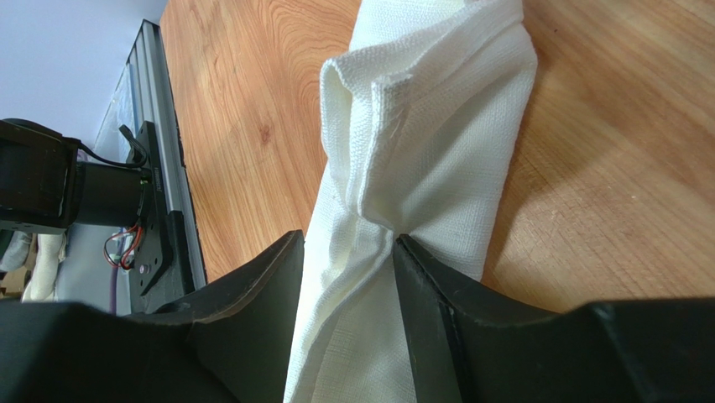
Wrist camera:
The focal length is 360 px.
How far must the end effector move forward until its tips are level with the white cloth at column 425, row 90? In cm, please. 0.8 cm.
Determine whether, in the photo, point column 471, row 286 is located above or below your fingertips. Below.
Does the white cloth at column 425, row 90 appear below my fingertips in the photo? No.
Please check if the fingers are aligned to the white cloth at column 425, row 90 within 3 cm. No.
